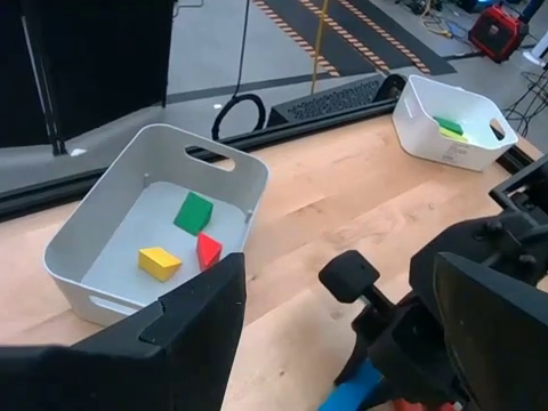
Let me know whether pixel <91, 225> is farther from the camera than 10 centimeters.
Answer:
Yes.
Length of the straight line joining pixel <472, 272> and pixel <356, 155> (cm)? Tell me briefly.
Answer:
About 52.3 centimeters.
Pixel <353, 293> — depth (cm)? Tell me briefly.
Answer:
Approximately 31.3 centimeters.
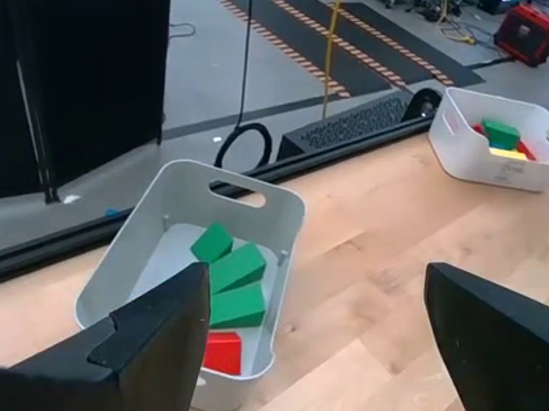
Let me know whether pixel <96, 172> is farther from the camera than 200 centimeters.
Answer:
No.
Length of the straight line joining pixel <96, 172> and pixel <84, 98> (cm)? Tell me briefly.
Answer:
About 35.4 centimeters.
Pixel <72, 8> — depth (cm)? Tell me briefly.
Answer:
Approximately 122.9 centimeters.
